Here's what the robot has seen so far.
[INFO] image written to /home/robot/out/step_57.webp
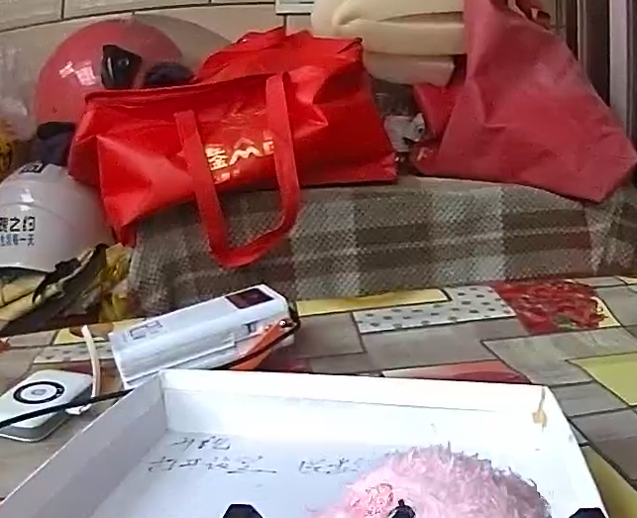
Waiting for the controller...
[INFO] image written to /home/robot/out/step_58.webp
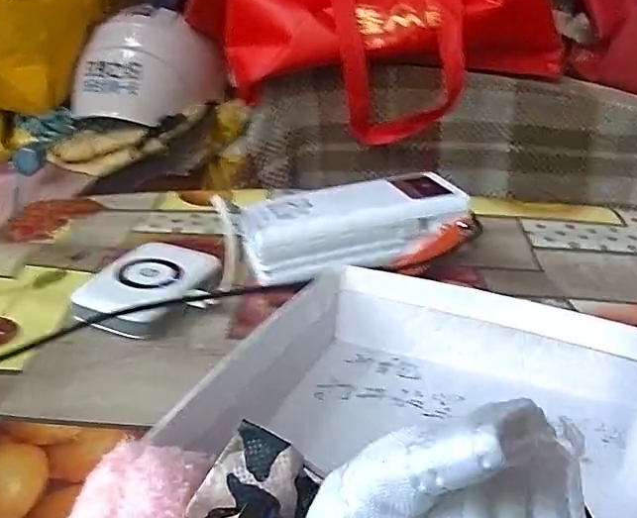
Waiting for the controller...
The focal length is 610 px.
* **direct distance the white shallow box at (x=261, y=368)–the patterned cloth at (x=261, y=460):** 11.6 cm
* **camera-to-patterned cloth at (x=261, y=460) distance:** 12.5 cm
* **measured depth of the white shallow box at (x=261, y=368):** 24.0 cm
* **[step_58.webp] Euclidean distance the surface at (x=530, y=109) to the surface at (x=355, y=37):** 21.4 cm
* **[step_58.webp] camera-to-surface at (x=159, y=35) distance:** 72.4 cm
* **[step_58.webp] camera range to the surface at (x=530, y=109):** 65.3 cm
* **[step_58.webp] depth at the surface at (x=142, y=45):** 72.1 cm
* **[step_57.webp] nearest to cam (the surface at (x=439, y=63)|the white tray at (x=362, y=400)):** the white tray at (x=362, y=400)
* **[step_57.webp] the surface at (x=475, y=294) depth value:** 63.1 cm
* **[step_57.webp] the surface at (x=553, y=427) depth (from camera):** 30.4 cm
